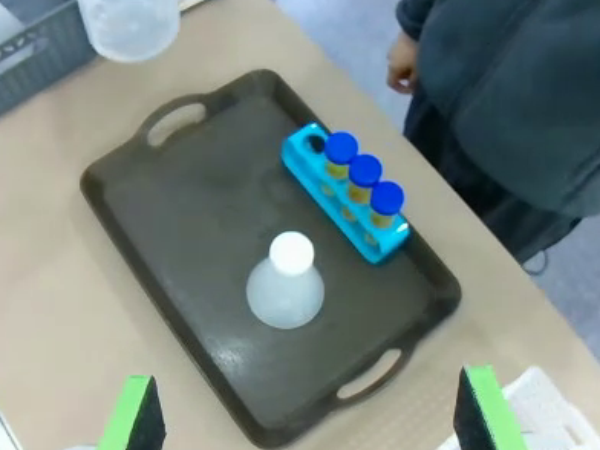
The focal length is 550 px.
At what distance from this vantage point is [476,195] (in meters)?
0.759

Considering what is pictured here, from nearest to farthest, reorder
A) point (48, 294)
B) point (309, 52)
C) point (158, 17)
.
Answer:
point (158, 17), point (48, 294), point (309, 52)

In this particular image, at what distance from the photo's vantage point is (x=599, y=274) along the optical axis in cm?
162.7

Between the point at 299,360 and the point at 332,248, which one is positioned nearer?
the point at 299,360

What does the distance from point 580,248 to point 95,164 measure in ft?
5.096

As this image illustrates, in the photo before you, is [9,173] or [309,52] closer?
[9,173]

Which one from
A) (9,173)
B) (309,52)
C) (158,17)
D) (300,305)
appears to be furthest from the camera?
(309,52)

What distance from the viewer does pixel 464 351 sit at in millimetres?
606

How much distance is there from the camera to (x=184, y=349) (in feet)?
1.799

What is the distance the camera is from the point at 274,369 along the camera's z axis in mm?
580

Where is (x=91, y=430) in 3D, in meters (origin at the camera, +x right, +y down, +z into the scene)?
(-0.225, 0.222, 0.543)

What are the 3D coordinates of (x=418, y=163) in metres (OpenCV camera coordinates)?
(0.150, -0.079, 0.692)

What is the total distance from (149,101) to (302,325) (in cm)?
35.3

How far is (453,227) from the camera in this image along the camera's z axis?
0.663m

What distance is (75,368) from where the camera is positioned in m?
0.568

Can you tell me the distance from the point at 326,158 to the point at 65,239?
323 millimetres

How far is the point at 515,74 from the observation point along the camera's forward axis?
0.551m

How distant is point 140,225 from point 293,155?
0.646ft

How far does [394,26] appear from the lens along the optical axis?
195.9 cm

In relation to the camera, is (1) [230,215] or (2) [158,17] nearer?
(2) [158,17]

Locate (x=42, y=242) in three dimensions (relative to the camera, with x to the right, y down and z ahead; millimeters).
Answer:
(-310, 21, 619)

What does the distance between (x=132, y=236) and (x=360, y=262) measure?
0.266m

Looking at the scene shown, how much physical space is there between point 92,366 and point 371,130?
44.4 cm
